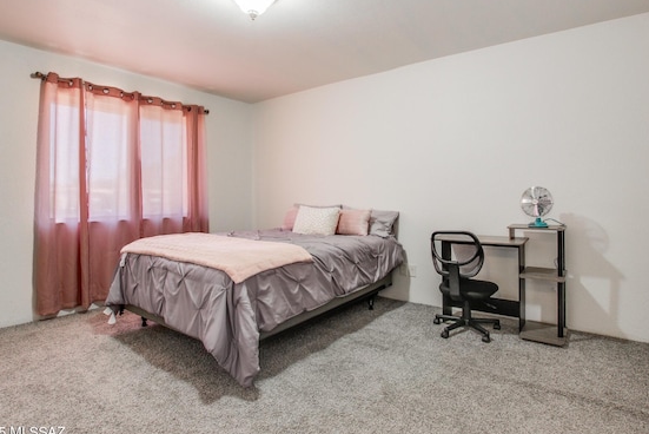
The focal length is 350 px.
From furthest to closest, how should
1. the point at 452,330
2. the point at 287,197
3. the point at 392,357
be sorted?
1. the point at 287,197
2. the point at 452,330
3. the point at 392,357

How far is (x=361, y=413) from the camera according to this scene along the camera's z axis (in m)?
1.81

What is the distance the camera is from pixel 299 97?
179 inches

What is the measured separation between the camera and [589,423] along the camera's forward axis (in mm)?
1658

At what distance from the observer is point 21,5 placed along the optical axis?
2480mm

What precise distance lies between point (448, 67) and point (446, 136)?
26.6 inches

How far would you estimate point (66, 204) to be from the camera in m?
3.43

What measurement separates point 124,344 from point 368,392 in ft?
6.31

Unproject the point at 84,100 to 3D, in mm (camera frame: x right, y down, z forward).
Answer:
(-2348, -1145, 3449)

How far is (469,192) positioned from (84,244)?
3.76 metres

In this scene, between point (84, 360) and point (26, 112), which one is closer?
point (84, 360)

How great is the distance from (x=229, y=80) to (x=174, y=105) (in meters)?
0.73

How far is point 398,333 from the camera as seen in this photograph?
9.33 feet

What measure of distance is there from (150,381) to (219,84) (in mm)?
3315

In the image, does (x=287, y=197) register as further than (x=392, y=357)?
Yes

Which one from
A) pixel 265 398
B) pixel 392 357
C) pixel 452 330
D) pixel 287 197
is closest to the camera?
pixel 265 398

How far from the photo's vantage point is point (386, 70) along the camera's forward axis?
372cm

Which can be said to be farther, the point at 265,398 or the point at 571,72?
the point at 571,72

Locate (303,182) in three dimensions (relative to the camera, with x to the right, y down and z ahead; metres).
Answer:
(-0.27, -0.47, 4.60)

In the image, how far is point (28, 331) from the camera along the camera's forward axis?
308 cm

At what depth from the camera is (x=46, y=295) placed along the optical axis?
3.31 metres

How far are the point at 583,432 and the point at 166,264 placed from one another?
2598 mm

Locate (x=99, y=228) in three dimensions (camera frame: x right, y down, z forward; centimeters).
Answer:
(-229, 11, 364)
